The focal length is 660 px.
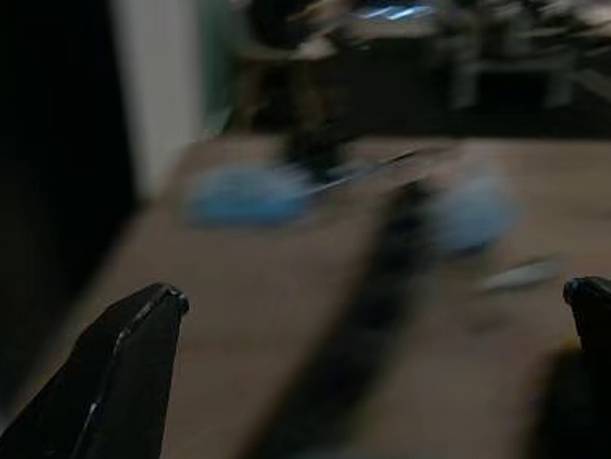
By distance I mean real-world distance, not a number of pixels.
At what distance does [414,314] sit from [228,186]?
19.1 centimetres

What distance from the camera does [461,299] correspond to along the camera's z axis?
0.375 m

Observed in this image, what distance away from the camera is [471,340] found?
0.343m

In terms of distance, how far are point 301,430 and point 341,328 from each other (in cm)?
7.9

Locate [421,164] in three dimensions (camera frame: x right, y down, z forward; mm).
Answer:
(94, -53, 536)

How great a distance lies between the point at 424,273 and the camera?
15.77 inches

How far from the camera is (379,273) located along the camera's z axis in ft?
1.317

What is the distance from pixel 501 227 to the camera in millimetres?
406

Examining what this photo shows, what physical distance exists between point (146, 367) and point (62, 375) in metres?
0.010

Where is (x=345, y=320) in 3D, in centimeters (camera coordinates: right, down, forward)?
(2.2, 4.9, 35.8)

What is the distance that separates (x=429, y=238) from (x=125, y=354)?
14.44 inches

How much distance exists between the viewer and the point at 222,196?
1.581ft

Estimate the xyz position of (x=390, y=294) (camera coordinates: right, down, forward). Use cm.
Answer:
(4.9, 3.8, 38.0)

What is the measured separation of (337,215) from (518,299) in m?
0.146

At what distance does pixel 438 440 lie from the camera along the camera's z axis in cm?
27.9

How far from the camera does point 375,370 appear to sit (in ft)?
1.044

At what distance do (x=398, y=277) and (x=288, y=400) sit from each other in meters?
0.125

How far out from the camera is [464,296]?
1.242 ft
